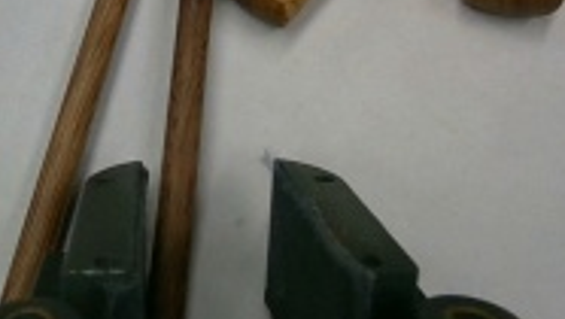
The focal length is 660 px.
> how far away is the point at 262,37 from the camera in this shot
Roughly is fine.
5 in
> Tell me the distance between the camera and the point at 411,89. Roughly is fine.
5 in
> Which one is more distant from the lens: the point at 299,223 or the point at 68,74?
the point at 68,74
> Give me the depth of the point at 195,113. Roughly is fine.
5 in
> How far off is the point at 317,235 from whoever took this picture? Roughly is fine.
3 in
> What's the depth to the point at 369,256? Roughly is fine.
3 in
